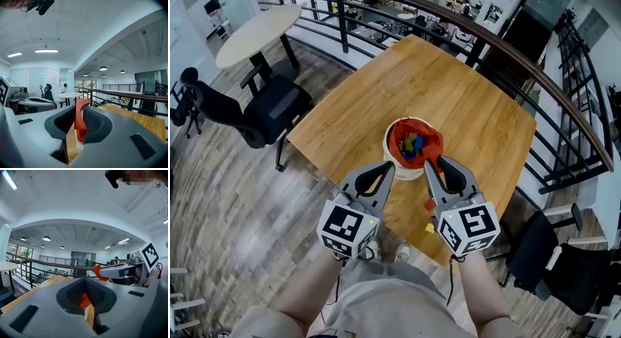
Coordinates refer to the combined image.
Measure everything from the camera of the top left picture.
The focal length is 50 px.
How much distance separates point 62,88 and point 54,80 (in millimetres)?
2739

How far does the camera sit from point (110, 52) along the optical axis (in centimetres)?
324.9

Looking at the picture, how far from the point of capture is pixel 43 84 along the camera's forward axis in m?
2.726

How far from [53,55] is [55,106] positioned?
13.259ft

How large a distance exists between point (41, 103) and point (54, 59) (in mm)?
3905

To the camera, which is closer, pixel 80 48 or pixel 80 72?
pixel 80 48

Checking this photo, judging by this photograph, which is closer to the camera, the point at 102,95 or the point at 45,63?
the point at 45,63

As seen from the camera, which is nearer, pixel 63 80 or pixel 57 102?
pixel 57 102

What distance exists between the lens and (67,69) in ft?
11.692

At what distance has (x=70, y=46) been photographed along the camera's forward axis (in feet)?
8.641

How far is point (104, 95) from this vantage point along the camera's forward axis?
838.5 centimetres

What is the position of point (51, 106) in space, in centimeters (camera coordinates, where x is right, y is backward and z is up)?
(-8.8, -11.3, -6.2)

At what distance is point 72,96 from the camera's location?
165.7cm

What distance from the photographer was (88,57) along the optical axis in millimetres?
1696

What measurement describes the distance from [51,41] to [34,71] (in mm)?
2261

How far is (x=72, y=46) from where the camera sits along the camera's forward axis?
2.645 meters

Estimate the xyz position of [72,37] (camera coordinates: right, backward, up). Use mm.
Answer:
(-590, -1982, 2478)
